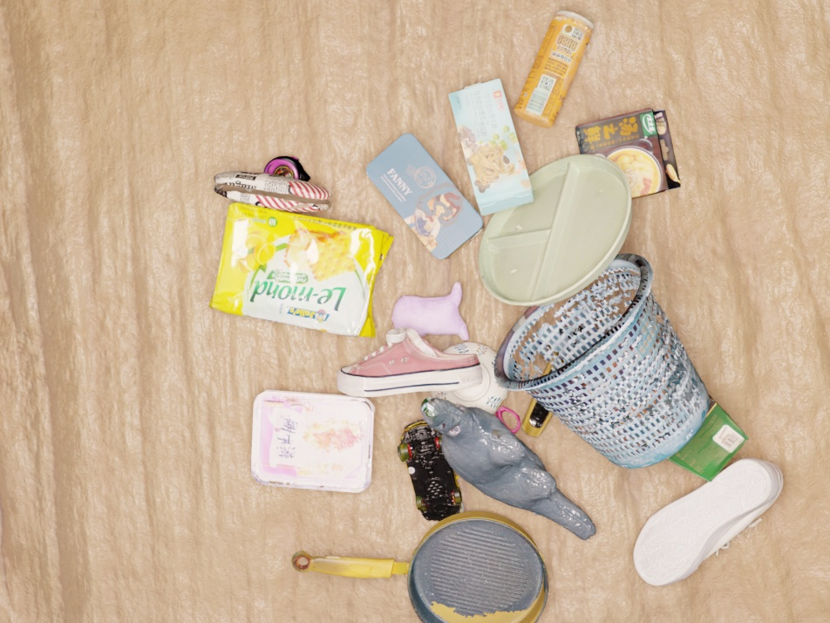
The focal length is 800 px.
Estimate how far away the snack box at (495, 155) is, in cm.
107.7
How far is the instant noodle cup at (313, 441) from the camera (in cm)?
114.6
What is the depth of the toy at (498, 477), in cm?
107.1
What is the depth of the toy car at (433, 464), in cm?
113.9
